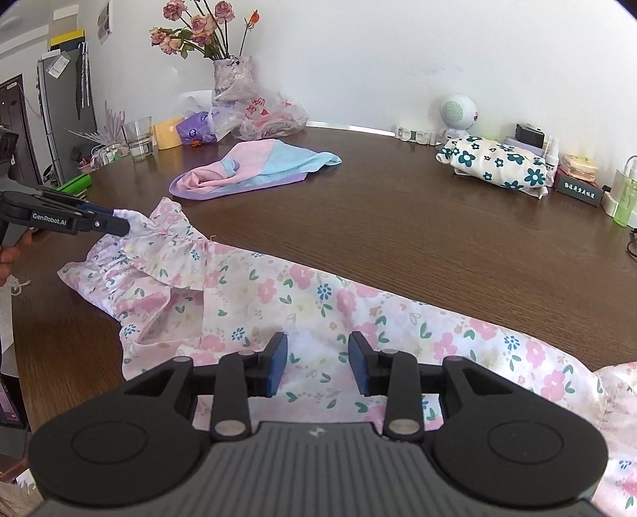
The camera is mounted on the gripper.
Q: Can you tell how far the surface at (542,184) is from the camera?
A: About 33.1cm.
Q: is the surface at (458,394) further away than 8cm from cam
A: nope
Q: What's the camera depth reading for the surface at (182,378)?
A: I'd estimate 7.1cm.
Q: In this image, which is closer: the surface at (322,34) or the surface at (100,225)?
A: The nearer one is the surface at (100,225).
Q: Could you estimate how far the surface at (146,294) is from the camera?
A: Roughly 18.8cm.
